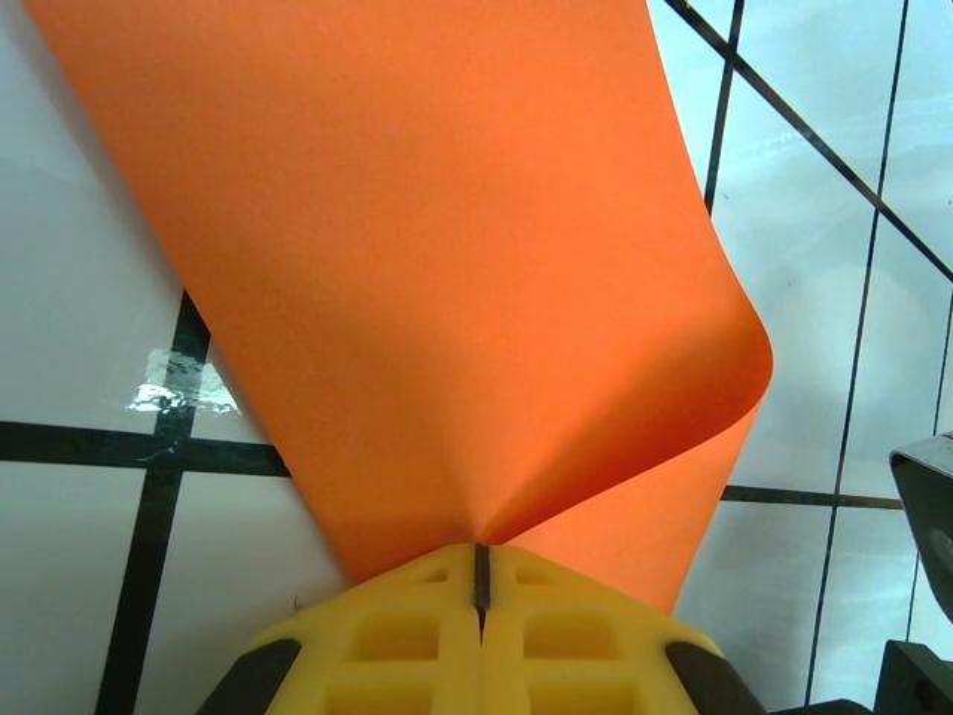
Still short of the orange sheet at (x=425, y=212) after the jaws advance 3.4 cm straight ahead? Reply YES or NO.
NO
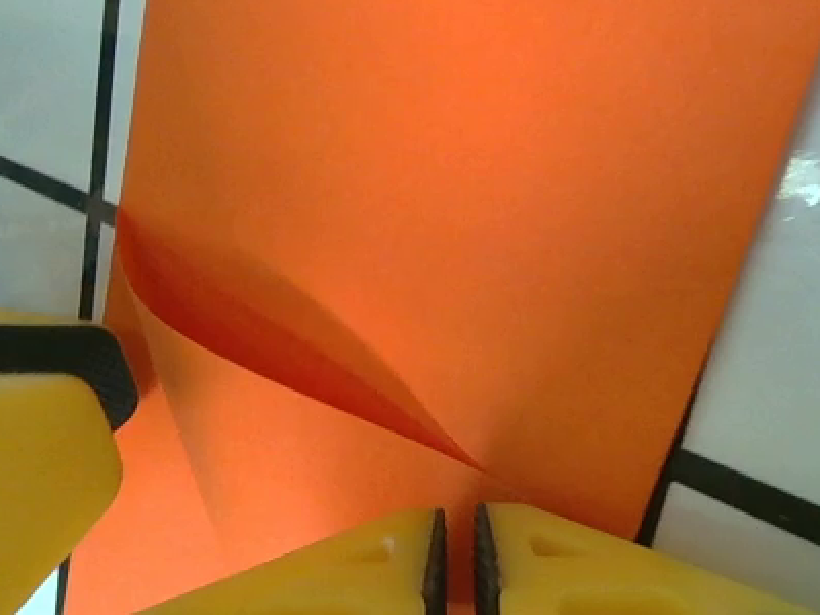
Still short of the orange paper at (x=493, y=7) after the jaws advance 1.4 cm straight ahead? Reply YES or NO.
YES
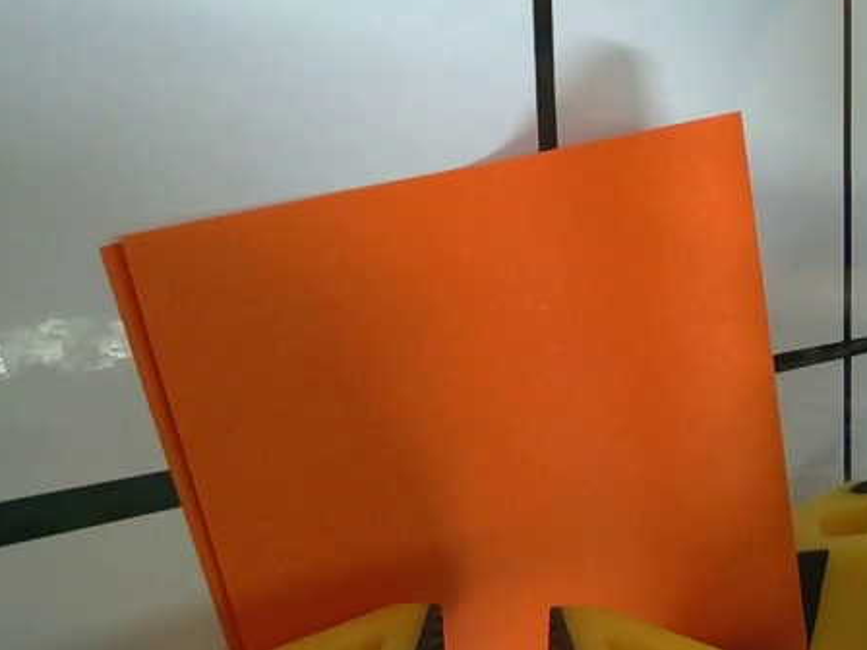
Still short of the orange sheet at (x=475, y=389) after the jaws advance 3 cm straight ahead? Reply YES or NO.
NO
